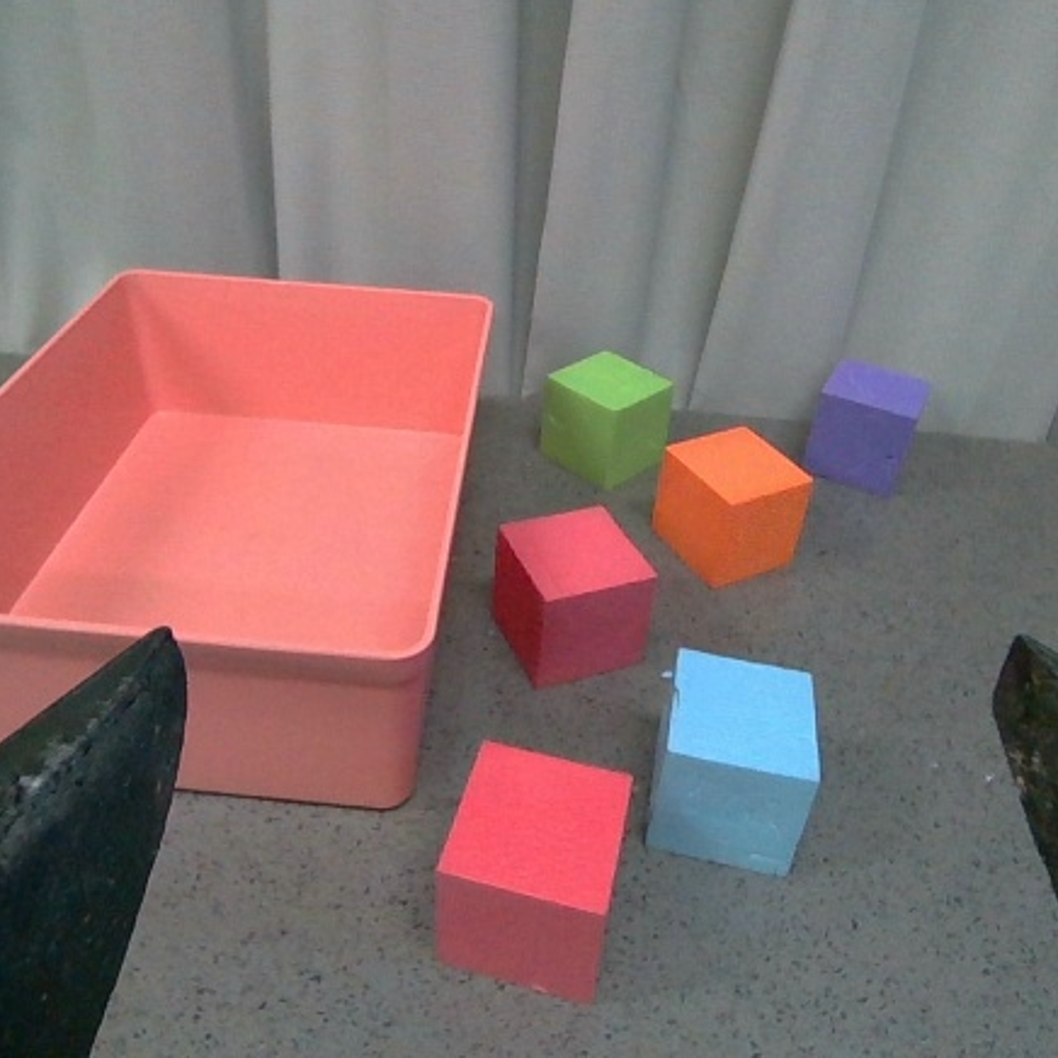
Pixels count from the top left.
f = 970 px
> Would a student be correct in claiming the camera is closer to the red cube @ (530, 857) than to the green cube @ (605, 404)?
yes
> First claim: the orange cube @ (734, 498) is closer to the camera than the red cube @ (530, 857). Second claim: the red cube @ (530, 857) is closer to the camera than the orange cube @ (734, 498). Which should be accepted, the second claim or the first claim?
the second claim
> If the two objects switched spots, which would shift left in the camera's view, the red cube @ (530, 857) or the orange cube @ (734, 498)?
the orange cube
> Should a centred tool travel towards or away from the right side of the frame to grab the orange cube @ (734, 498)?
towards
